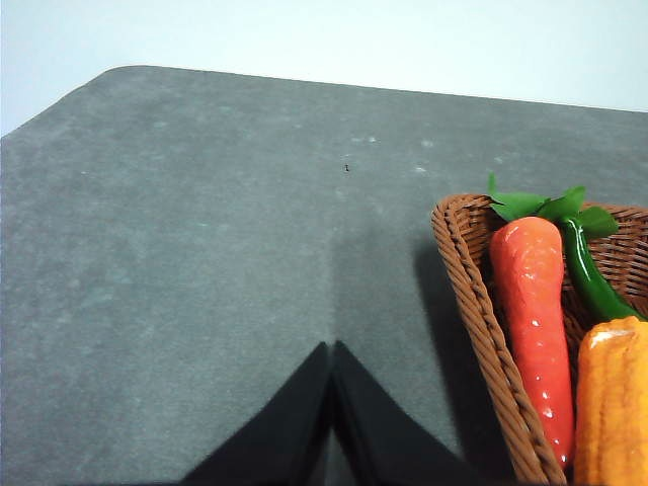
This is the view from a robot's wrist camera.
Operator: am i right that point (556, 165) is further from camera than point (520, 72)
Robot: No
Operator: distance from camera to point (626, 289), in cm? A rough figure will do.
Robot: 33 cm
Operator: What depth would a depth sensor at the camera report for point (133, 412), in cm? A rough figure will do.
Robot: 23 cm
Operator: Taking point (302, 212) as the closer one, how much farther is point (314, 30), in cm? A rough figure will do.
Robot: 27 cm
Operator: distance point (161, 426) and point (556, 165)
Use cm. A rough figure will do.
Robot: 49 cm
Operator: Estimate how far from the lens point (161, 426) is. Use cm. A rough figure will do.
Robot: 23 cm
Operator: What is the true 3D distance from point (626, 289) to point (133, 412), in cm? A rough figure will do.
Robot: 33 cm
